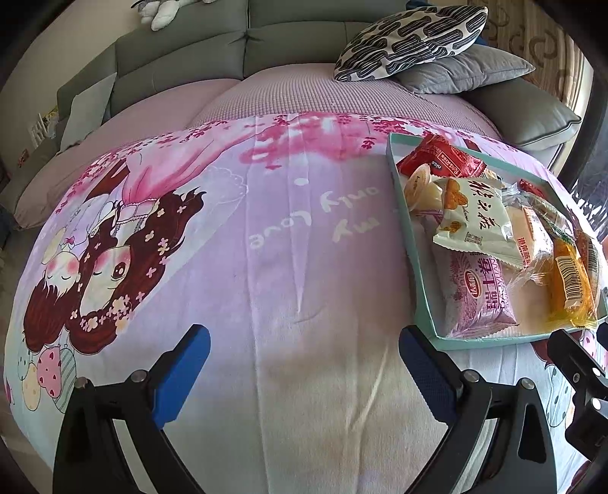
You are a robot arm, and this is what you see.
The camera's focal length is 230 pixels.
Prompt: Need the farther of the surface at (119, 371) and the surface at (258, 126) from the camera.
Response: the surface at (258, 126)

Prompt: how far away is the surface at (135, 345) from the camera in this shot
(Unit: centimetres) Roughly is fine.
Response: 14 centimetres

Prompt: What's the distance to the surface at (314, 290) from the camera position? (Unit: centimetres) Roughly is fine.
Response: 16 centimetres

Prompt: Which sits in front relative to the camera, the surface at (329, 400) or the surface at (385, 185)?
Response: the surface at (329, 400)

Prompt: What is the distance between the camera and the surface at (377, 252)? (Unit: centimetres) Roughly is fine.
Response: 17 centimetres

